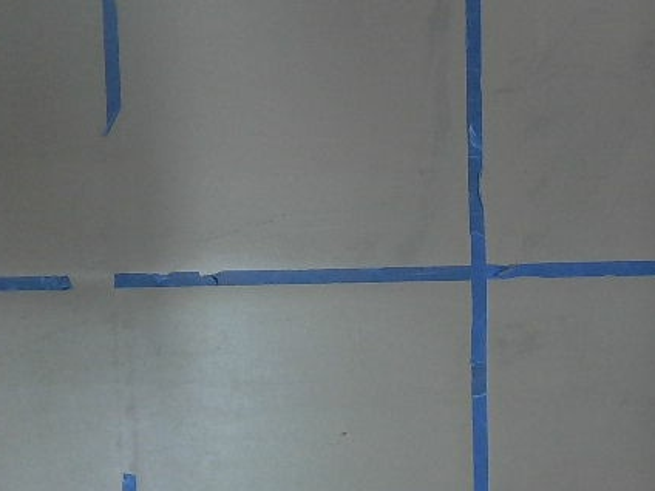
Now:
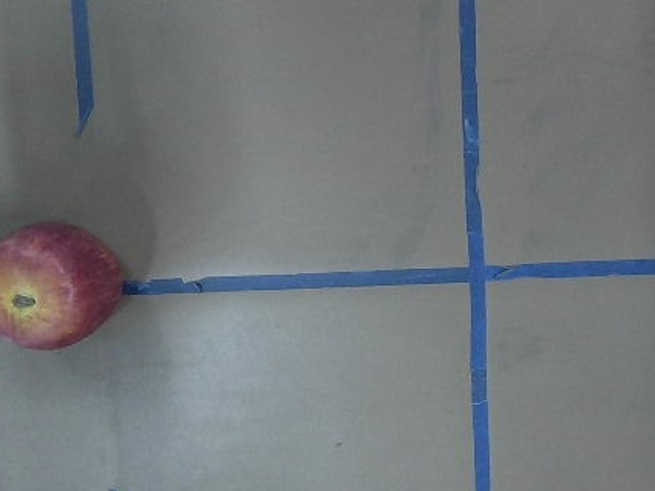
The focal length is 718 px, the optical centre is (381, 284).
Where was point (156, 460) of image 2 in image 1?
[170, 446]
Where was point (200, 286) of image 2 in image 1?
[216, 279]
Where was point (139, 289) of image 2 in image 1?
[159, 281]
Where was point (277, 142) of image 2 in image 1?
[291, 145]
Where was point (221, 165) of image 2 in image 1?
[239, 166]
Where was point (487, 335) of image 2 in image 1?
[487, 331]
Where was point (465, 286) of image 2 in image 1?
[467, 284]
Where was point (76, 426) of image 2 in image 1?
[94, 411]
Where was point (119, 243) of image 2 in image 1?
[141, 237]
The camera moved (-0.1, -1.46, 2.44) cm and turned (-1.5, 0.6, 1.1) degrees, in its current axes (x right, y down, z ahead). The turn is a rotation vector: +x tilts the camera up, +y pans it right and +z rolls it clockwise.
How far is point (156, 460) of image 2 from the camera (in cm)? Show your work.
In image 1: (170, 446)
Lens distortion: small
Corrected for the turn = (170, 446) rotated by (1.5, -0.6, -1.1) degrees = (166, 431)
Shift in y = 431 - 460 = -29 px
Pixels from centre = 431 - 284 = 147 px
Depth = (focal length × move down - pixels from centre × move ahead) / shift = (718 × (-1.46) - 147 × 2.44) / (-29) = (-1048.28 - 358.68) / (-29) = -1406.96 / (-29) = 48.5 cm
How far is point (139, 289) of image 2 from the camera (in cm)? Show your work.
In image 1: (159, 281)
Lens distortion: small
Corrected for the turn = (159, 281) rotated by (1.5, -0.6, -1.1) degrees = (150, 267)
Shift in y = 267 - 289 = -22 px
Pixels from centre = 267 - 284 = -17 px
Depth = (focal length × move down - pixels from centre × move ahead) / shift = (718 × (-1.46) - (-17) × 2.44) / (-22) = (-1048.28 - (-41.48)) / (-22) = -1006.8 / (-22) = 45.8 cm
